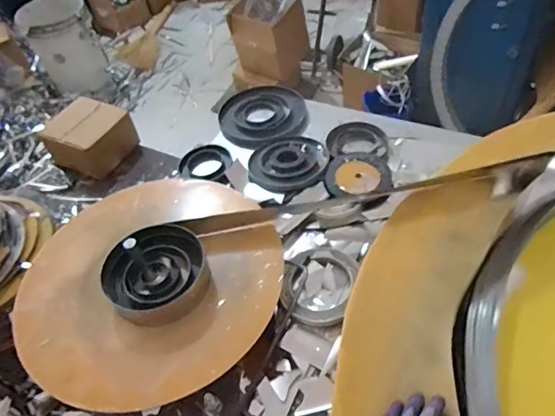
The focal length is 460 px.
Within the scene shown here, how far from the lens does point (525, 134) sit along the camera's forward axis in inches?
32.40

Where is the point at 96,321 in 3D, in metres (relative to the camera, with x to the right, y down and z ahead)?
(-0.250, 0.158, 0.654)

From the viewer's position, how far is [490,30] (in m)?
1.567

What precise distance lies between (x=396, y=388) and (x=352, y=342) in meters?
0.077

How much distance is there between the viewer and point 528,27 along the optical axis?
1531mm

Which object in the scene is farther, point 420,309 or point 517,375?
point 517,375

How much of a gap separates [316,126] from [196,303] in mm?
471

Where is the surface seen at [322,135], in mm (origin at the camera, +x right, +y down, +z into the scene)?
(92, -148, 944)

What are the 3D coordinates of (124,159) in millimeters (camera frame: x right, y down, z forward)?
(-592, -190, 1830)

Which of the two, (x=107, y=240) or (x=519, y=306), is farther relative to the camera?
(x=519, y=306)

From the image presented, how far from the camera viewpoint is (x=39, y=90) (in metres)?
2.463

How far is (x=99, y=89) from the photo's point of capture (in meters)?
2.465

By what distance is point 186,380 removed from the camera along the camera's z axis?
0.598 meters

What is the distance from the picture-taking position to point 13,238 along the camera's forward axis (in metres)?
1.249

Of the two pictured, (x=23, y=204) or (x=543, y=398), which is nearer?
(x=543, y=398)

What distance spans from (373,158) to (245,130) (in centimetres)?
29.3

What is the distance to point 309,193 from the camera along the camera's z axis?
84.5cm

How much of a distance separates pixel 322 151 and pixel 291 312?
35.3 cm

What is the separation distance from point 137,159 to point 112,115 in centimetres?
19.4

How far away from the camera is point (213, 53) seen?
257.4cm

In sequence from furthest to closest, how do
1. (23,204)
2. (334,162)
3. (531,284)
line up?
(23,204)
(531,284)
(334,162)

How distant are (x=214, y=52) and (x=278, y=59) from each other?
2.708ft

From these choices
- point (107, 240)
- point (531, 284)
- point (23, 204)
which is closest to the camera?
point (107, 240)
